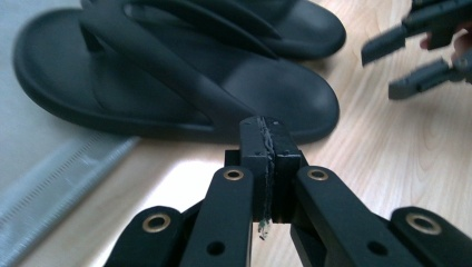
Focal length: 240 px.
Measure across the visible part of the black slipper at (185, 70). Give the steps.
Actual size ≈ 26.8 cm
Endpoints: (15, 57), (325, 82)
Size in pixels = √((325 - 15)² + (82 - 57)²) = 311 px
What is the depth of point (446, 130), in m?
0.28
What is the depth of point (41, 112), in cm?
20.2
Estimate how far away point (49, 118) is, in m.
0.20
